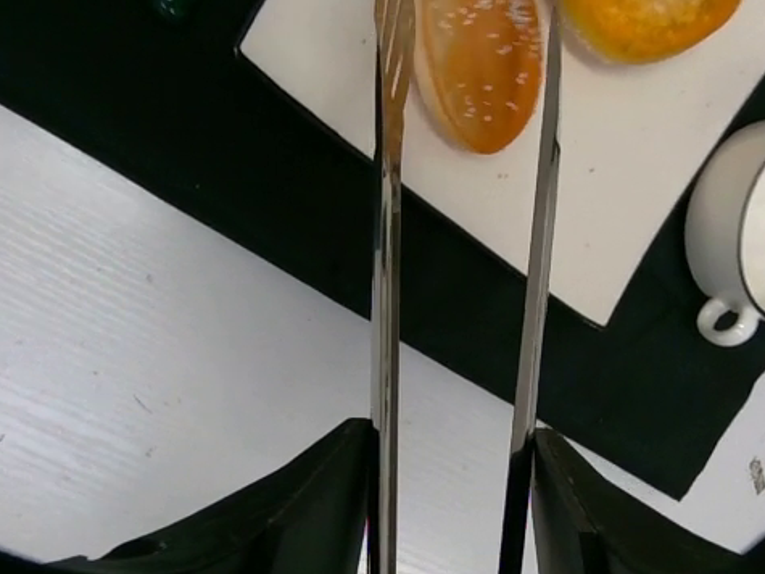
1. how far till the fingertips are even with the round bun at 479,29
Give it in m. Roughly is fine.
0.18 m
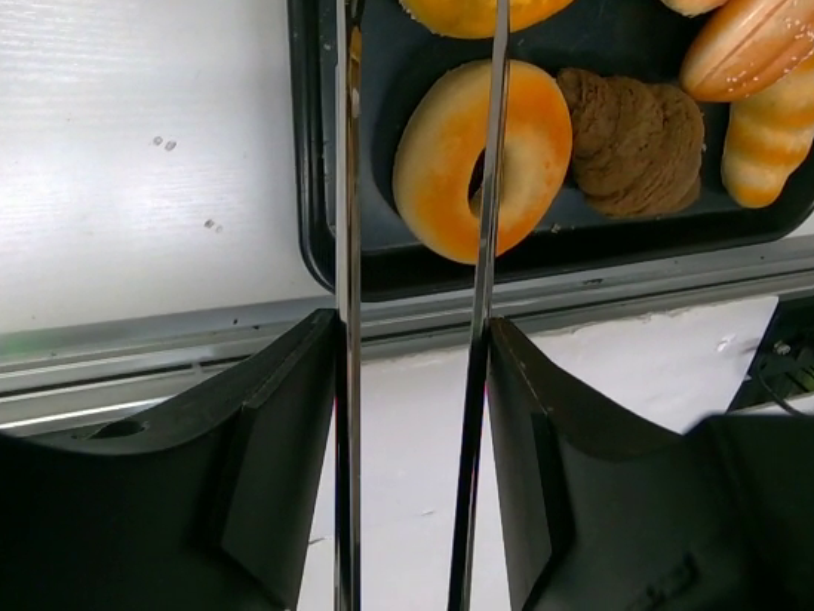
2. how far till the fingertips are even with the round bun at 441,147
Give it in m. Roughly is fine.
0.11 m
